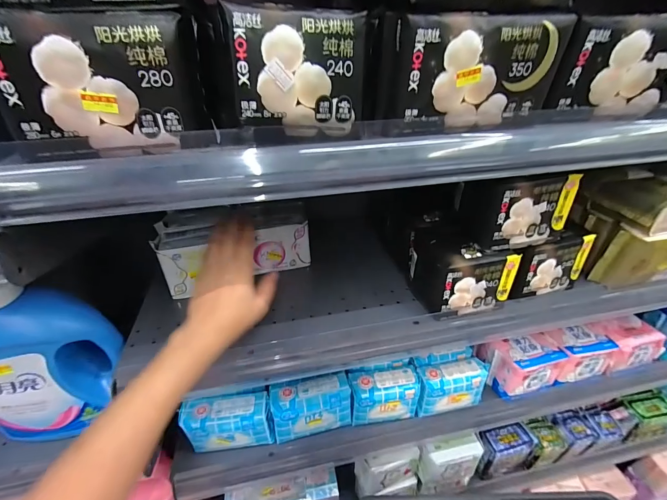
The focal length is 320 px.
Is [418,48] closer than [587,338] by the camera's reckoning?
Yes

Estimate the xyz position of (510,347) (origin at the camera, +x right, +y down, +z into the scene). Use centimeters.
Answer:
(31.1, 17.1, 56.6)

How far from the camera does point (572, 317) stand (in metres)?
0.503

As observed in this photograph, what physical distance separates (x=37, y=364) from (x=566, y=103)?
0.640 meters

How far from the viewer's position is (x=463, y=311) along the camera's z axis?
0.426m

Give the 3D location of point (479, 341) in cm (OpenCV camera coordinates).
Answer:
(20.8, 13.0, 45.9)

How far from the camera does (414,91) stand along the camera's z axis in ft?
0.870

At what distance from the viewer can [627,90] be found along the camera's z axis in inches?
12.24

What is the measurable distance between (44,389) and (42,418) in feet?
0.170

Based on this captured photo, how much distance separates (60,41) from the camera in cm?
20.2

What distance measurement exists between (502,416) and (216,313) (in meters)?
0.582

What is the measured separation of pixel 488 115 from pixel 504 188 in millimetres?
96

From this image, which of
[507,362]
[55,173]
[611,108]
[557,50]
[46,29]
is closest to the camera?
[46,29]

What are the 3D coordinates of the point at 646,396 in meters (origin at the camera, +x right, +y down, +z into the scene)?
(0.780, 0.366, 0.804)

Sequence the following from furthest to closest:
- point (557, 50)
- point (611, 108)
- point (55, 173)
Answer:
point (611, 108), point (557, 50), point (55, 173)

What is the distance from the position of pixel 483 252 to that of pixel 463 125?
169mm

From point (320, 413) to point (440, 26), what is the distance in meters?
0.507

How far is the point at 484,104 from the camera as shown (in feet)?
0.927

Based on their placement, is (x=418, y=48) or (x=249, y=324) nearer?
(x=418, y=48)

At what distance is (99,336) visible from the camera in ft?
1.428

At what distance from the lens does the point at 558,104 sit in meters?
0.316

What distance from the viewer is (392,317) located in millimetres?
434

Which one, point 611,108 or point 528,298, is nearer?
point 611,108
